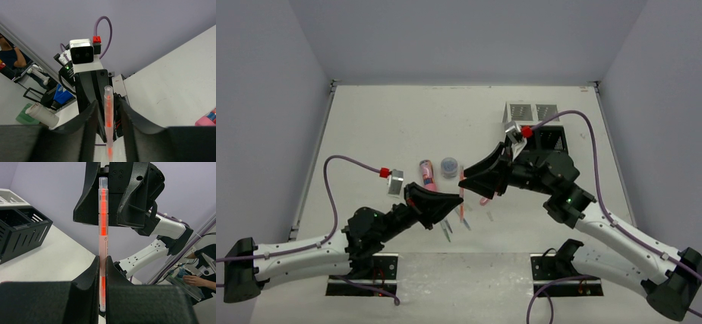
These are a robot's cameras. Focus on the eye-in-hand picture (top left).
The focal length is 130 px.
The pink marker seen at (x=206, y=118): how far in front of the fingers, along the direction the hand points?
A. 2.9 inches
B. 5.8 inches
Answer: A. 2.9 inches
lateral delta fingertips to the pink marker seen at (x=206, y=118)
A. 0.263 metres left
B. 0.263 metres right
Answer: B. 0.263 metres right
